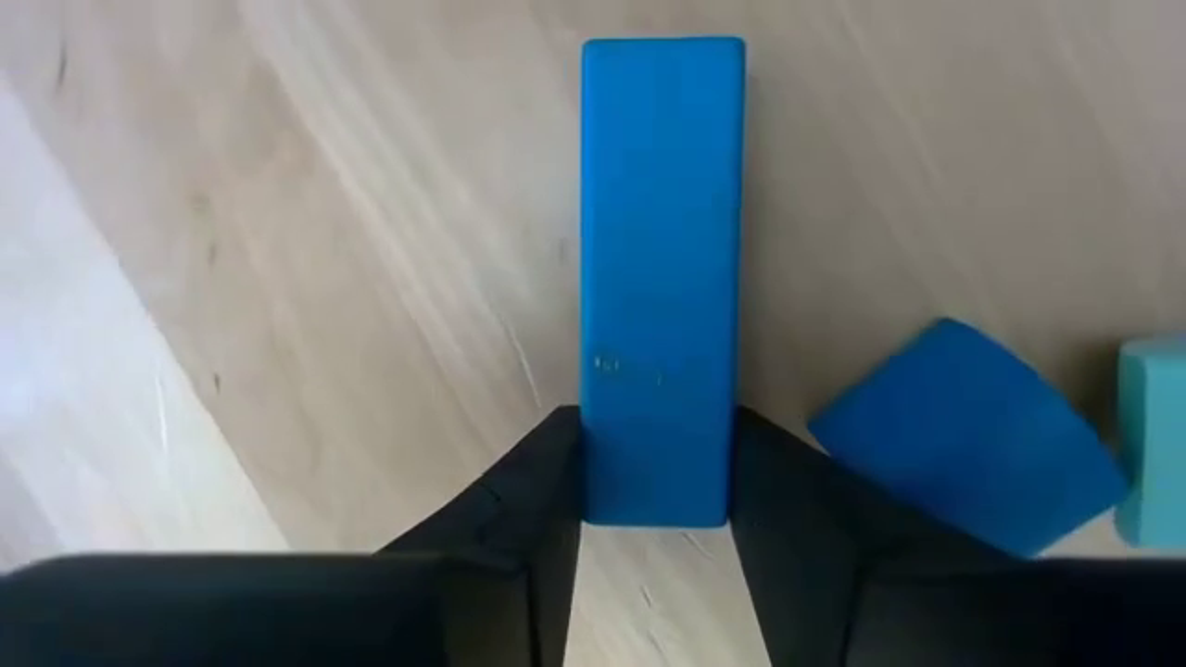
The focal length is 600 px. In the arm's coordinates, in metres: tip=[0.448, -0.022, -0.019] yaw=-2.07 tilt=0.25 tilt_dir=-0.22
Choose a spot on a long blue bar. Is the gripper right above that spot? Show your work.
Long blue bar: at (662, 278)
Going straight down, the gripper lands at: (653, 445)
Gap right in the picture ≈ 0.000 m
Gap up in the picture ≈ 0.031 m
Picture right, in the arm's axes = (cos(yaw), sin(yaw)) = (cos(-2.07), sin(-2.07)) = (-0.479, -0.878)
Picture up, in the arm's axes = (-sin(yaw), cos(yaw)) = (0.878, -0.479)
Move = gap right · picture right + gap up · picture up = 0.000 · (-0.479, -0.878) + 0.031 · (0.878, -0.479) = (0.027, -0.015) m
New position = tip + move = (0.448, -0.022) + (0.027, -0.015) = (0.475, -0.037) m
Distance to move = √(0.027² + (-0.015)²) = 0.031 m
Lined up (within 0.02 m)? 0.031 ≥ 0.02, so no
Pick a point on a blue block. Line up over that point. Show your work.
Blue block: at (964, 436)
Going straight down, the gripper lands at: (653, 445)
Gap right in the picture ≈ 0.042 m
Gap up in the picture ≈ 0.009 m
Picture right, in the arm's axes = (cos(yaw), sin(yaw)) = (cos(-2.07), sin(-2.07)) = (-0.479, -0.878)
Picture up, in the arm's axes = (-sin(yaw), cos(yaw)) = (0.878, -0.479)
Move = gap right · picture right + gap up · picture up = 0.042 · (-0.479, -0.878) + 0.009 · (0.878, -0.479) = (-0.012, -0.041) m
New position = tip + move = (0.448, -0.022) + (-0.012, -0.041) = (0.436, -0.063) m
Distance to move = √((-0.012)² + (-0.041)²) = 0.043 m
Lined up to begin with (within 0.02 m)? 0.043 ≥ 0.02, so no
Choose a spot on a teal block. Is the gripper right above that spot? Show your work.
Teal block: at (1155, 445)
Going straight down, the gripper lands at: (653, 445)
Gap right in the picture ≈ 0.066 m
Gap up in the picture ≈ 0.009 m
Picture right, in the arm's axes = (cos(yaw), sin(yaw)) = (cos(-2.07), sin(-2.07)) = (-0.479, -0.878)
Picture up, in the arm's axes = (-sin(yaw), cos(yaw)) = (0.878, -0.479)
Move = gap right · picture right + gap up · picture up = 0.066 · (-0.479, -0.878) + 0.009 · (0.878, -0.479) = (-0.024, -0.062) m
New position = tip + move = (0.448, -0.022) + (-0.024, -0.062) = (0.424, -0.084) m
Distance to move = √((-0.024)² + (-0.062)²) = 0.066 m
Lined up (within 0.02 m)? 0.066 ≥ 0.02, so no
